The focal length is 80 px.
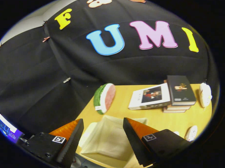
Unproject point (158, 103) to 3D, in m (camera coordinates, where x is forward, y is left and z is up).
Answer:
(0.387, -0.263, -0.123)

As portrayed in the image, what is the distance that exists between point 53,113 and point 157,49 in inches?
53.94

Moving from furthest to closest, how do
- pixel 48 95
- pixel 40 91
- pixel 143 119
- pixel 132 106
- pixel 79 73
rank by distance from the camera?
pixel 79 73 → pixel 48 95 → pixel 40 91 → pixel 132 106 → pixel 143 119

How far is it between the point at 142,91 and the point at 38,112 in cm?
108.8

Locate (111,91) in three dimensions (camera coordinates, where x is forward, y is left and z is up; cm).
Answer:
(65.0, 1.0, -6.9)

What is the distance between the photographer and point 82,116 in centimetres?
61.5

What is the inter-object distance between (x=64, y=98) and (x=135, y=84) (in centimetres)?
91.8

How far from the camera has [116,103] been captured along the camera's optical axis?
64.5 centimetres

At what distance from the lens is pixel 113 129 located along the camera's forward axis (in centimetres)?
40.2

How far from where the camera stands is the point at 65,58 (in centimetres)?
89.3

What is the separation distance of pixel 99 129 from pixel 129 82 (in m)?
0.65

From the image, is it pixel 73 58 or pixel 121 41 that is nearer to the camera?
pixel 121 41

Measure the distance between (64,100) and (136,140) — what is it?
3.608 feet

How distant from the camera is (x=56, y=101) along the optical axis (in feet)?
2.67

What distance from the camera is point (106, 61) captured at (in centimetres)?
79.7

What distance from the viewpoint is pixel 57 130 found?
0.244 ft

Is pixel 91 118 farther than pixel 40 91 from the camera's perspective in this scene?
No

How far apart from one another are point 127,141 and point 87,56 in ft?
3.06

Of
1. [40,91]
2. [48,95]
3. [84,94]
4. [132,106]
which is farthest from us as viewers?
[84,94]

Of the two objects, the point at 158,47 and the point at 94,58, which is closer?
the point at 158,47

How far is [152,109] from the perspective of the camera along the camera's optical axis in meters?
0.46

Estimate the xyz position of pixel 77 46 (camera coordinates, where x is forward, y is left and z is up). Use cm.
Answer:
(76.9, 38.7, 50.5)

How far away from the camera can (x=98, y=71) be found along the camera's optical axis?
2.901 ft
